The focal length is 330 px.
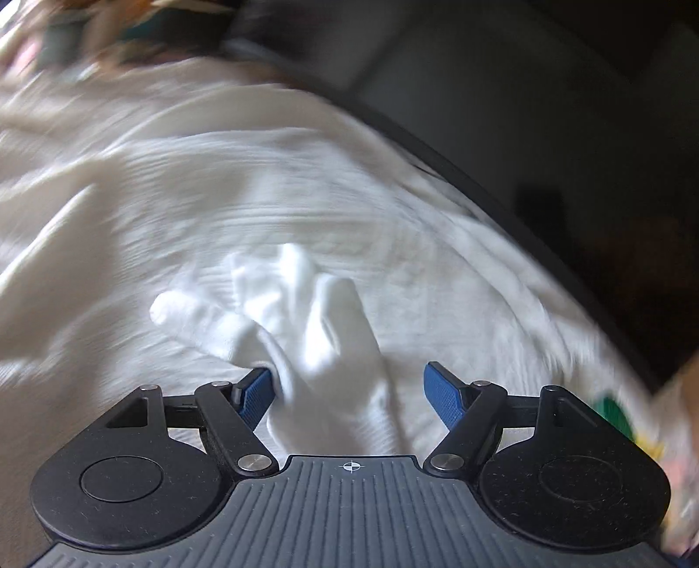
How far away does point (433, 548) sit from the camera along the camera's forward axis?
0.126ft

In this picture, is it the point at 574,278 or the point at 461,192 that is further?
the point at 461,192

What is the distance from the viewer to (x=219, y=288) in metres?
0.178

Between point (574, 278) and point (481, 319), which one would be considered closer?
point (481, 319)

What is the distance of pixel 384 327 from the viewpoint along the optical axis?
0.624 ft

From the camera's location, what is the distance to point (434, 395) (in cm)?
12.3

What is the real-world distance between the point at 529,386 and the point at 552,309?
12.6cm

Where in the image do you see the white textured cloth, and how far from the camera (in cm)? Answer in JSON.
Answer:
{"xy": [130, 209], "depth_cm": 17.1}

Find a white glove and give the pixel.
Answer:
(314, 341)

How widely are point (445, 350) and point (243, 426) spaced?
0.490 ft

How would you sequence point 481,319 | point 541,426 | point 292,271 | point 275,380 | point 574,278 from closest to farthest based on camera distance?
point 541,426
point 275,380
point 292,271
point 481,319
point 574,278

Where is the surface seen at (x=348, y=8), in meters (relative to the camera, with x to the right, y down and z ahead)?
(-0.006, -0.328, 0.278)

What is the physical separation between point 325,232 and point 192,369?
112mm

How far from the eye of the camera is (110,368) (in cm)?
12.4

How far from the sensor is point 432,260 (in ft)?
0.719

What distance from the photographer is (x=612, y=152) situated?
20.5 cm

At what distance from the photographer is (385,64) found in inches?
11.38

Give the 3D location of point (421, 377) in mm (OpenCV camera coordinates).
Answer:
(40, 52, 181)

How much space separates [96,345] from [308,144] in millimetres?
214
